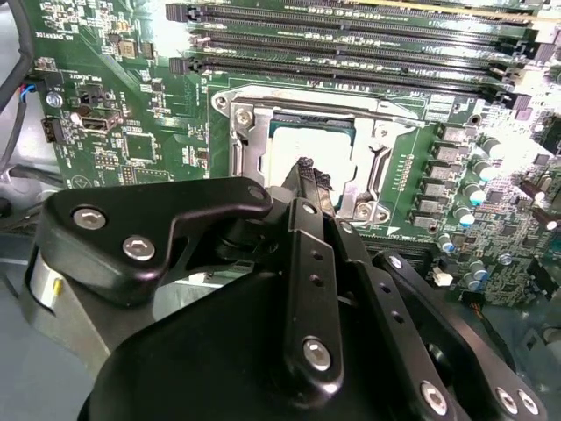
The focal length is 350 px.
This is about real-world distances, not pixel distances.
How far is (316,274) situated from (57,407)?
0.513 ft

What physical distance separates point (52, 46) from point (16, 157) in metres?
0.09

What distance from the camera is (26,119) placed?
0.20 metres

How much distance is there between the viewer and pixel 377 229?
208 millimetres

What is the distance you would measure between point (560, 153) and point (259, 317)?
0.17 m

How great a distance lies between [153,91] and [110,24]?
0.03 meters

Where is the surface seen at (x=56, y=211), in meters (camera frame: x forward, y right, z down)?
(0.069, -0.045, 0.001)

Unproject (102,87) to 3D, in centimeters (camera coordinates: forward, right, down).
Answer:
(17.4, -8.9, -6.1)

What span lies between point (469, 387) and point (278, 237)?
0.06m

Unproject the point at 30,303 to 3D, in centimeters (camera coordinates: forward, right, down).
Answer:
(7.8, -5.6, 2.1)

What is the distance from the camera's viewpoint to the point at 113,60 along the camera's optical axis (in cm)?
16.7

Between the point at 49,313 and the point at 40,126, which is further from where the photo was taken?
the point at 40,126

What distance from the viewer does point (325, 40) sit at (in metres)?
0.15

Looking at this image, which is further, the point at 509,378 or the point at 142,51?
the point at 142,51

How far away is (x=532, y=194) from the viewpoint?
7.02 inches

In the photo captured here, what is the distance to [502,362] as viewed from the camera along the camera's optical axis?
8.9cm

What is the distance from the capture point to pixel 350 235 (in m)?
0.12

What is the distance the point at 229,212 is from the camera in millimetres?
99

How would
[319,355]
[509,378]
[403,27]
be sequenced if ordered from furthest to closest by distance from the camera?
[403,27] → [509,378] → [319,355]

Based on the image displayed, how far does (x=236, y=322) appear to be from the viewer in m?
0.07

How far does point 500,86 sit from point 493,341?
146 millimetres

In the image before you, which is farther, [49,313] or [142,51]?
[142,51]

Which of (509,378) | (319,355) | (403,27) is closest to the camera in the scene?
(319,355)
